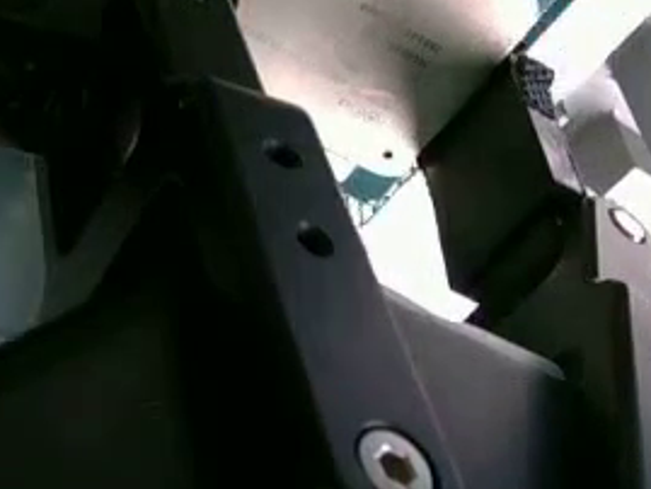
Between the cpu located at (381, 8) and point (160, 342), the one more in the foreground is point (160, 342).
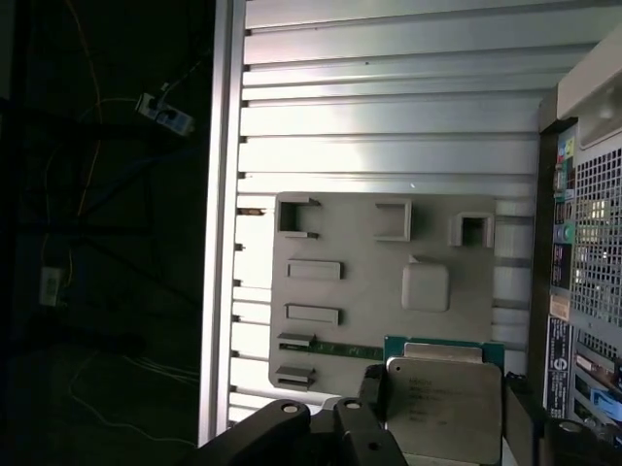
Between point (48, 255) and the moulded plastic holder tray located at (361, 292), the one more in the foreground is the moulded plastic holder tray located at (361, 292).
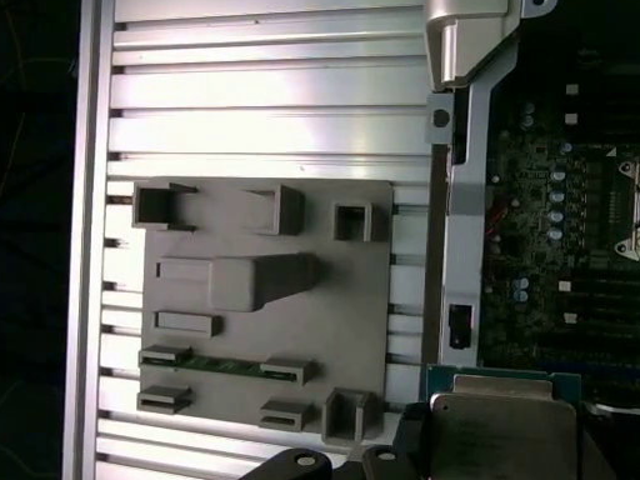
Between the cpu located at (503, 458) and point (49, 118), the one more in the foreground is the cpu located at (503, 458).
